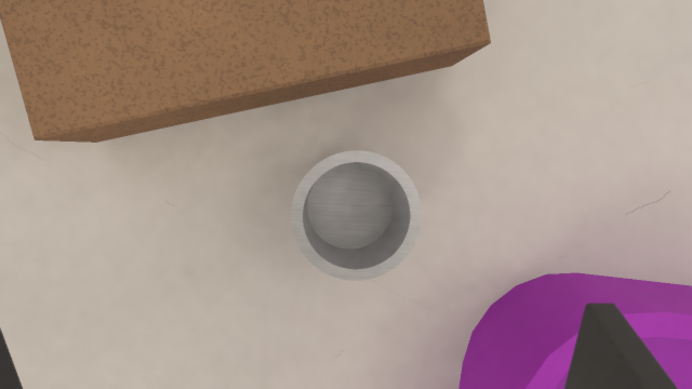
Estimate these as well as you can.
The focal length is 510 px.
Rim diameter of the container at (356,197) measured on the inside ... 0.029 meters
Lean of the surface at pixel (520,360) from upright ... 0 degrees
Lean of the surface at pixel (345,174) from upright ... 90 degrees
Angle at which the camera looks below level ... 84 degrees
